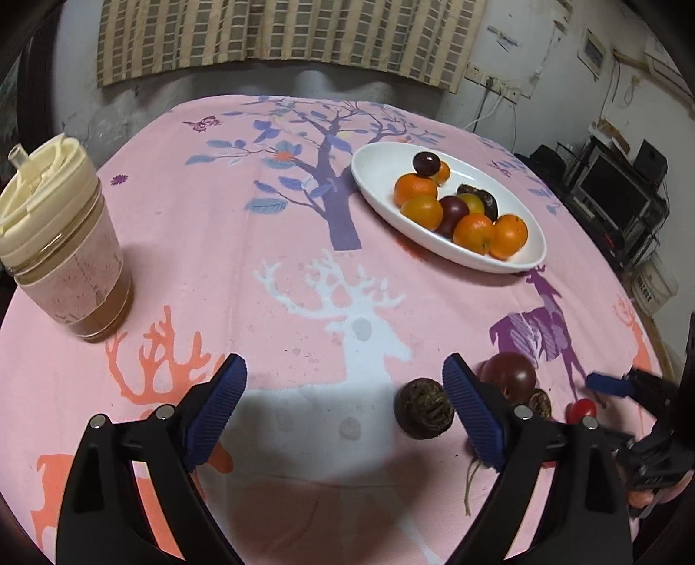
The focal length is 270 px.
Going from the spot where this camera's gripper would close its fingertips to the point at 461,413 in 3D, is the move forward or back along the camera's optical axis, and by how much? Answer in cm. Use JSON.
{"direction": "back", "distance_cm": 4.2}

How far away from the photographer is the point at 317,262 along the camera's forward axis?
0.672ft

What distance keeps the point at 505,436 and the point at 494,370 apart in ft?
0.321

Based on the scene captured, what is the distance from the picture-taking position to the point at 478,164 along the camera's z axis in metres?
0.461

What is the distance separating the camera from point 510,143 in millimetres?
1032

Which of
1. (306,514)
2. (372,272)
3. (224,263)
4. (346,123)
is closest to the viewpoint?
(306,514)

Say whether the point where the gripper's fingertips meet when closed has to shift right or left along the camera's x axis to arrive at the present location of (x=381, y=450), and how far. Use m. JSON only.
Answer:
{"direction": "right", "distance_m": 0.021}

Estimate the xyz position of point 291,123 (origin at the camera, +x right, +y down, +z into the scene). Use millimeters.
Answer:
(-86, -269, 378)

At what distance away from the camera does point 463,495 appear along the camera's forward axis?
4.38 inches

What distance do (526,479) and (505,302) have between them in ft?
0.691

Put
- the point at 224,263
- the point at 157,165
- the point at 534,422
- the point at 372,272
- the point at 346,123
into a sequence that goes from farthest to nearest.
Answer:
the point at 346,123, the point at 157,165, the point at 372,272, the point at 224,263, the point at 534,422

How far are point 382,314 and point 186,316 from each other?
0.133 meters

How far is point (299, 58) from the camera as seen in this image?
622 mm

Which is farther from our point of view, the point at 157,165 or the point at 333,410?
the point at 157,165

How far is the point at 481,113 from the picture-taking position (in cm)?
92.3

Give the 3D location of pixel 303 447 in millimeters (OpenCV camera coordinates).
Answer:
(-21, 85, 121)

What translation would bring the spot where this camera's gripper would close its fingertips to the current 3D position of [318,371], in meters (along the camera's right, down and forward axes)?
(-0.015, 0.015, 0.021)

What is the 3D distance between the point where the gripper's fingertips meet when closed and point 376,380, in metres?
0.039

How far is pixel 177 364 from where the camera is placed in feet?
0.427

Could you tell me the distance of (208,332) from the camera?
0.488 feet

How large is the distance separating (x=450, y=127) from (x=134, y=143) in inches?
28.17

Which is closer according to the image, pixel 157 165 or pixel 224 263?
pixel 224 263

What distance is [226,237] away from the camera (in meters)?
0.201

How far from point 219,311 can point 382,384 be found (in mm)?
114

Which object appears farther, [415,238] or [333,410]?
[415,238]

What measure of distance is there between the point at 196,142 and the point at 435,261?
0.351 m

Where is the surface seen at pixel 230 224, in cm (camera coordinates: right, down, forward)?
(-9.7, -5.3, 21.1)
